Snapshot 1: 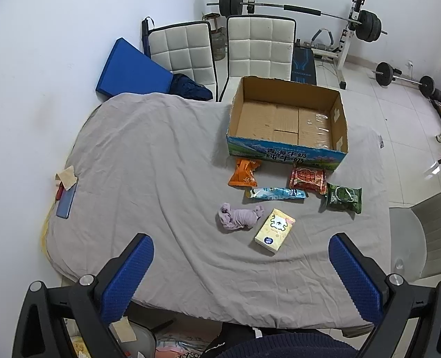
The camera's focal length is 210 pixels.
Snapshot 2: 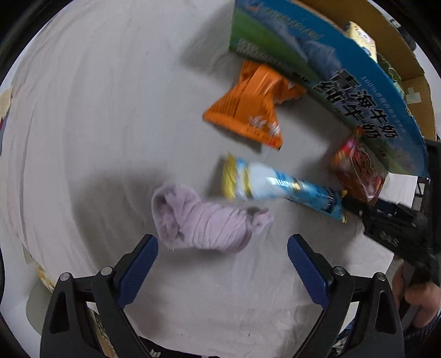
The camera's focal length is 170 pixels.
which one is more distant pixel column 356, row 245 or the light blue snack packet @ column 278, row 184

pixel column 356, row 245

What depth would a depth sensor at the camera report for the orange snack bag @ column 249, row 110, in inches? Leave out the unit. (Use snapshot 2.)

5.6

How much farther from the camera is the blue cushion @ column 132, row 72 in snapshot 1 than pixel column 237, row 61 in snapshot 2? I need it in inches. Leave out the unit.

29.5

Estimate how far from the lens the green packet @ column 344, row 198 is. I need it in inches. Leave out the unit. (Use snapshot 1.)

20.2

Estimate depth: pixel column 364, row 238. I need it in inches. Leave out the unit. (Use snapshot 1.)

19.0

